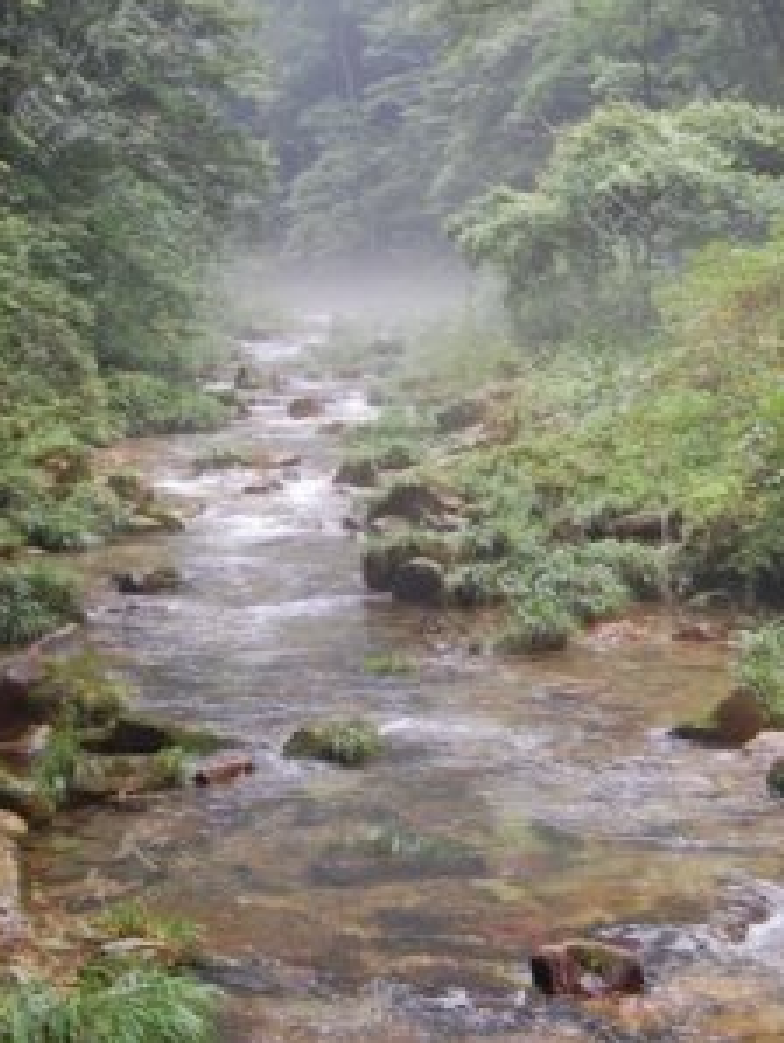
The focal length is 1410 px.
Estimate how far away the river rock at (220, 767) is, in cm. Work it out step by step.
Edge pixels: (192, 781), (254, 758)
Actual span: about 41.5 cm
Span in pixels = sqrt((254 - 192)^2 + (781 - 758)^2) = 66 px
Depth = focal length * actual span / span in pixels = 1410 * 41.5 / 66 = 886.6 cm
